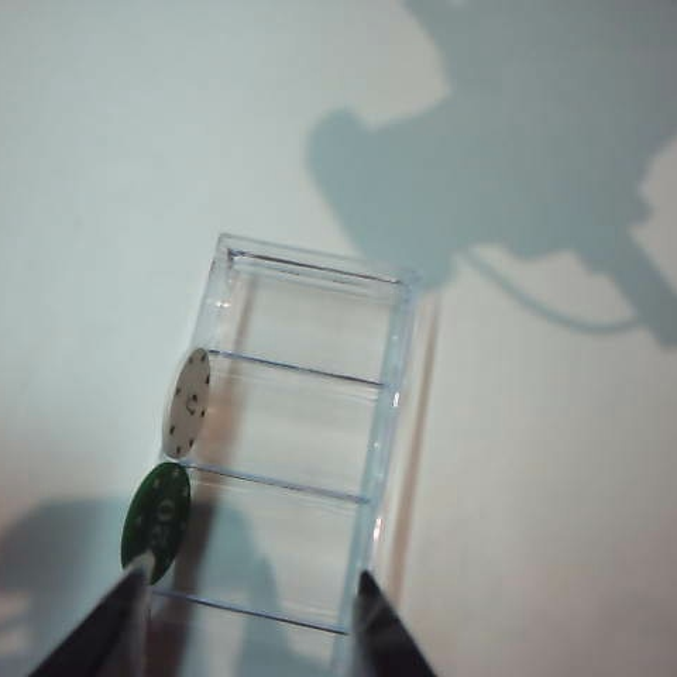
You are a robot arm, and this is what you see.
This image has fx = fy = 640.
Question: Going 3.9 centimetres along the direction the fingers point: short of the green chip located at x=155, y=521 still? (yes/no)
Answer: Yes.

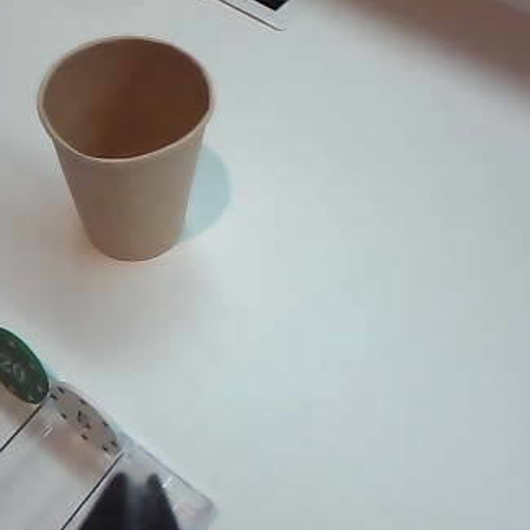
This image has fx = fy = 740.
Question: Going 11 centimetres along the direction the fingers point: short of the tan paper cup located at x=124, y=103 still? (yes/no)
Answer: Yes.

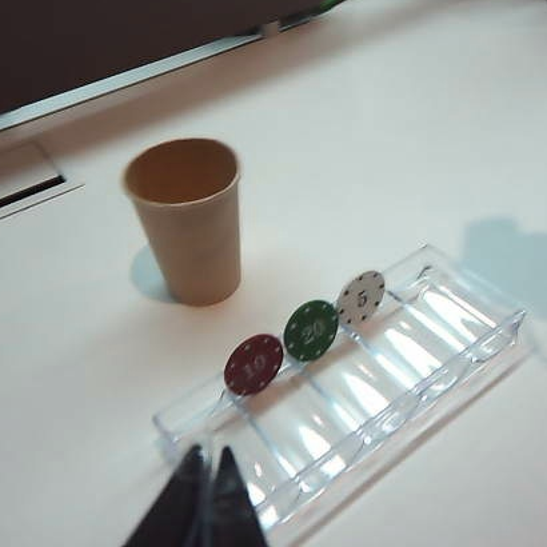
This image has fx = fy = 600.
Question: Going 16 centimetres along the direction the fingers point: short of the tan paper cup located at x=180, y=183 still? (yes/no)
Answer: Yes.

